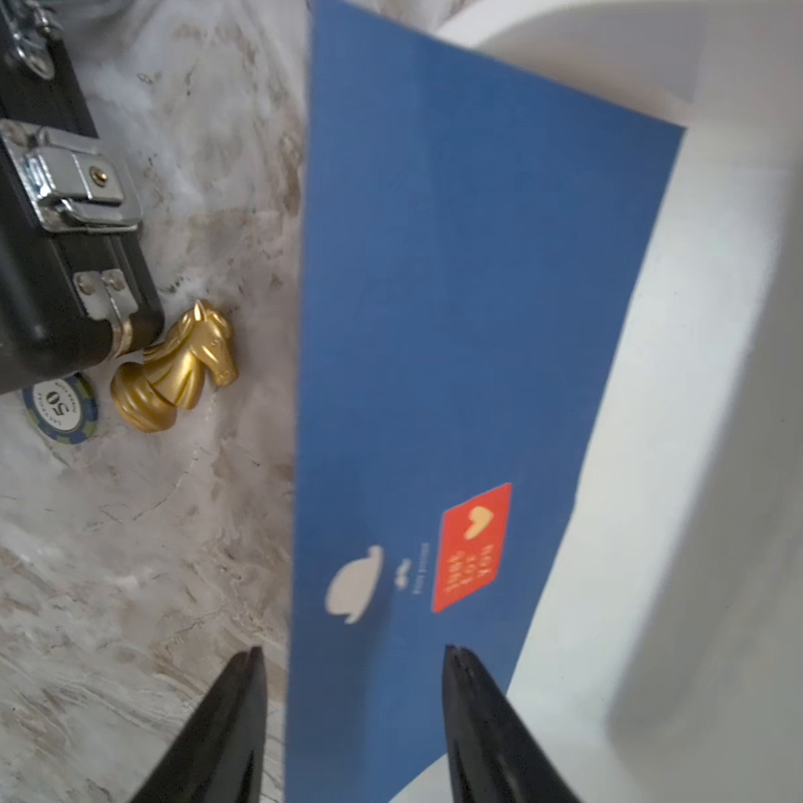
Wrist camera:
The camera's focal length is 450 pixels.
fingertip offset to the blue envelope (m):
0.024 right, 0.087 up, 0.029 forward
